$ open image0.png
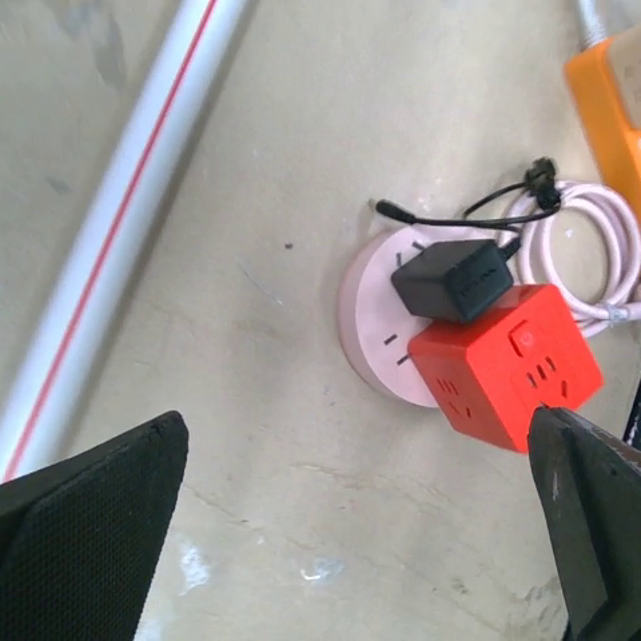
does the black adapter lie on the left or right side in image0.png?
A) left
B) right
B
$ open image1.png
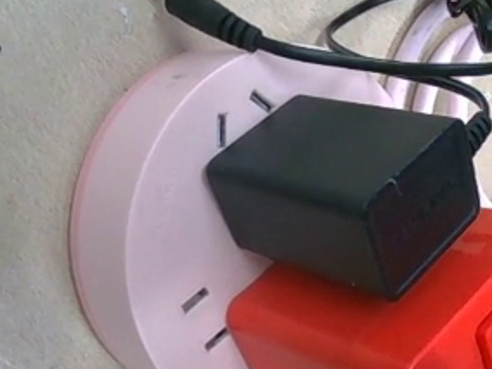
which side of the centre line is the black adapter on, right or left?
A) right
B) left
A
